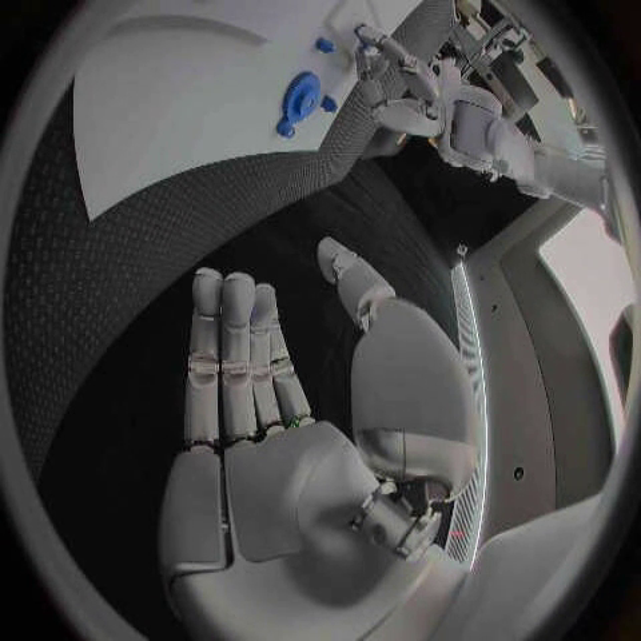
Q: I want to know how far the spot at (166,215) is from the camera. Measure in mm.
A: 141
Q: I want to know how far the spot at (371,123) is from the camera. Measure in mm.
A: 436
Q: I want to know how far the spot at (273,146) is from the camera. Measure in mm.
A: 212
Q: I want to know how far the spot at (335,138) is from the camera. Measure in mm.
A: 351
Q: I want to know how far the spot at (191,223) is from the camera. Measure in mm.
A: 185
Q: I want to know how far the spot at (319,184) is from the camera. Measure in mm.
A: 505
